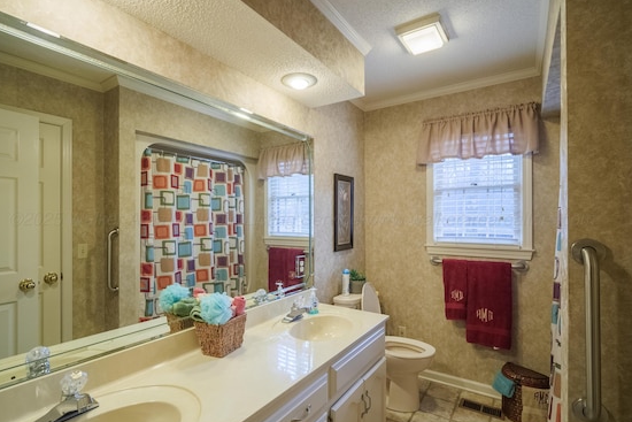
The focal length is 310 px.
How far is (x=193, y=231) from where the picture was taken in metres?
1.46

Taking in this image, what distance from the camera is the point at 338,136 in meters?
2.61

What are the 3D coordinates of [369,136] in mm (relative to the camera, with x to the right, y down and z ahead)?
(516, -727, 3056)

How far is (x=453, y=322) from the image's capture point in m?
2.64

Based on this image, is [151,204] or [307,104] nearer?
[151,204]

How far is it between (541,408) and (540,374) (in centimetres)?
25

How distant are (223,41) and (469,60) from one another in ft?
5.78

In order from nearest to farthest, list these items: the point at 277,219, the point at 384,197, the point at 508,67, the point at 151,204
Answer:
the point at 151,204
the point at 277,219
the point at 508,67
the point at 384,197

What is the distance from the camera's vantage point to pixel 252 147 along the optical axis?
1.80 metres

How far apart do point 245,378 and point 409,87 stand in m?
2.53

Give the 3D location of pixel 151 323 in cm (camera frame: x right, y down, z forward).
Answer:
(-69, 47, 124)

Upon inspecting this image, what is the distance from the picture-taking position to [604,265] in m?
0.90

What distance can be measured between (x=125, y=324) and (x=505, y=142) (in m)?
2.70

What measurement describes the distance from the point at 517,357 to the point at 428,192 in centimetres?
146

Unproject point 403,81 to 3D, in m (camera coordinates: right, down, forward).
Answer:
(0.70, -1.04, 2.54)

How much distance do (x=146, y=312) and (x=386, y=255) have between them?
2.19m

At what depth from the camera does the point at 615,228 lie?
90 centimetres

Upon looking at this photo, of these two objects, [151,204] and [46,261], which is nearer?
[46,261]

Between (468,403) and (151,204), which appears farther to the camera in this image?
(468,403)

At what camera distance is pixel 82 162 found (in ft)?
3.42

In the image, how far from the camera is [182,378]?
1.05m

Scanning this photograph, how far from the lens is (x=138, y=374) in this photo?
1.08 metres

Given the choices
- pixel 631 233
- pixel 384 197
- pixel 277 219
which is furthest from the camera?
pixel 384 197
